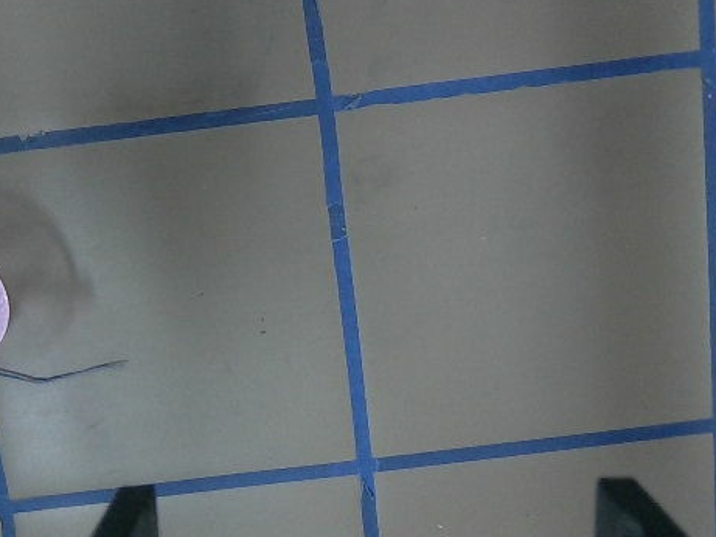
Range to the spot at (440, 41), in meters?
That's 0.441 meters.
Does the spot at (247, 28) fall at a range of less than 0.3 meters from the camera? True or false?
false
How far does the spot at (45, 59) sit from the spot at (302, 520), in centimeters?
About 34.3 centimeters, straight-line.
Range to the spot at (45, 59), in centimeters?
It's roughly 42.9 centimeters from the lens.
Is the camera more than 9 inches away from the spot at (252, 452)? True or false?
true
